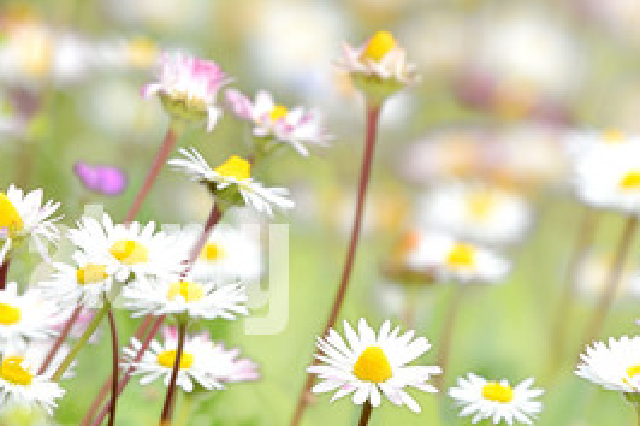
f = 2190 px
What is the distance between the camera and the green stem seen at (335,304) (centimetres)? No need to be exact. 41 cm.
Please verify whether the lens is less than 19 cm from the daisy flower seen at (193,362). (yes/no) No.
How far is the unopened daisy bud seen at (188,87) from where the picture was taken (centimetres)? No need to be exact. 39 cm.
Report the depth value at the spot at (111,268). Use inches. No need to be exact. 14 in.
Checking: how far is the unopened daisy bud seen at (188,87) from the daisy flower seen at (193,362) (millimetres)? 48 mm.
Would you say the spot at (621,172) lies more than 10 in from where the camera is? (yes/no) Yes.
